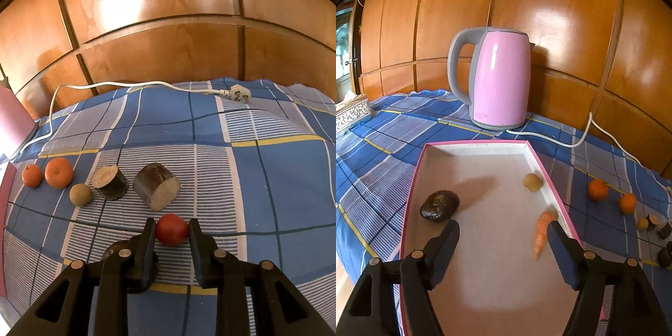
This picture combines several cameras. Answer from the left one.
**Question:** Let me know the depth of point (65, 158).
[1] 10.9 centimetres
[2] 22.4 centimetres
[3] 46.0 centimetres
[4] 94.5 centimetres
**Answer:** 2

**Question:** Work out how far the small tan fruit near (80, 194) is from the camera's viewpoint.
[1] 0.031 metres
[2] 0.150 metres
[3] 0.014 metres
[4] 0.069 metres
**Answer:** 2

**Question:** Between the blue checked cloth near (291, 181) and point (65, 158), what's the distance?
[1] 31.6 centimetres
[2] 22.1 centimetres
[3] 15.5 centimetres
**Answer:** 1

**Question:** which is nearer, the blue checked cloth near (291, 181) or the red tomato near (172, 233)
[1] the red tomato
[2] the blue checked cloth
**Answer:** 1

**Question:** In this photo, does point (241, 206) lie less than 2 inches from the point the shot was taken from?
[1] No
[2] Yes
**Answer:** 1

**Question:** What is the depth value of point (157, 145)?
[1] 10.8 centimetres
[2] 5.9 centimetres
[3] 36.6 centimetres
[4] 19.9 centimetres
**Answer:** 4

